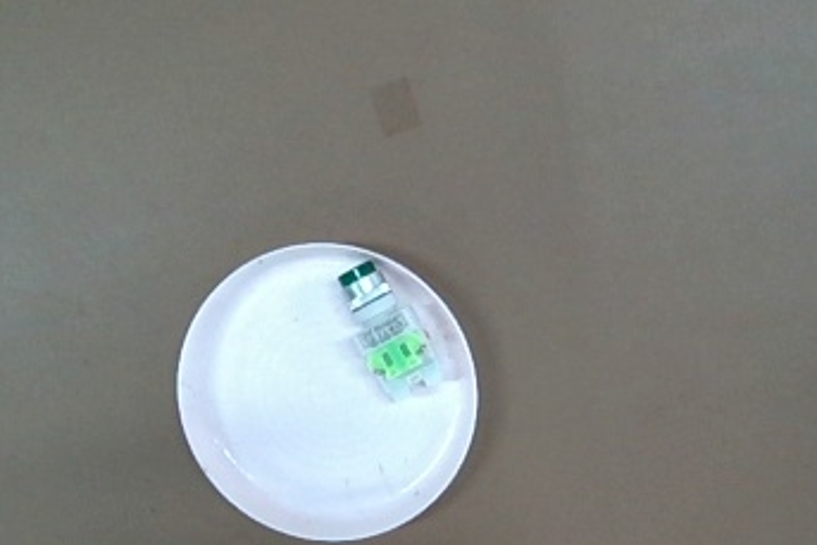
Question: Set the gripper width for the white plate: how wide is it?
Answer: Probably around 18.4 cm.

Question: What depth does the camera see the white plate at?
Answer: Close to 58.1 cm.

